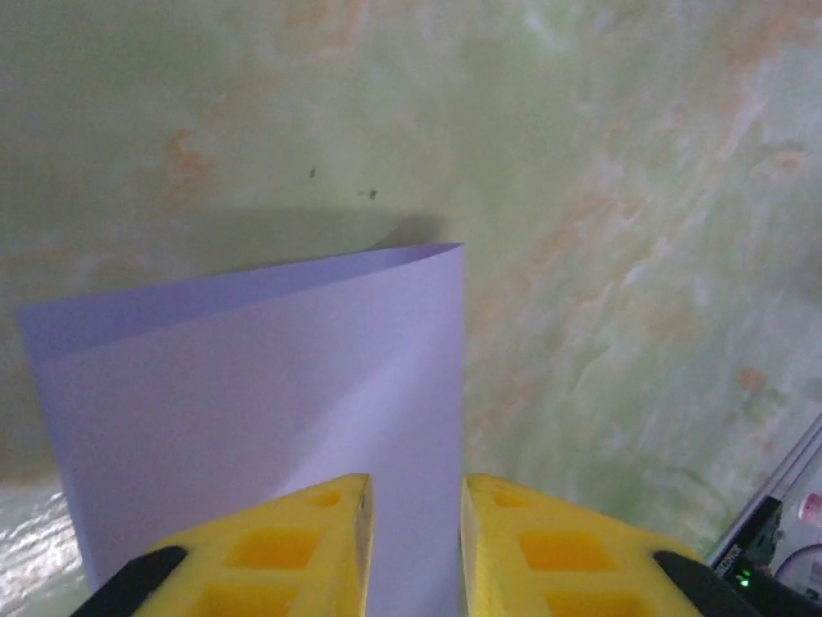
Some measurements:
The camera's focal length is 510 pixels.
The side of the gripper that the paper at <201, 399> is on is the left.
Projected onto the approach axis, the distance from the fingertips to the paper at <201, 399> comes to 0.6 inches.
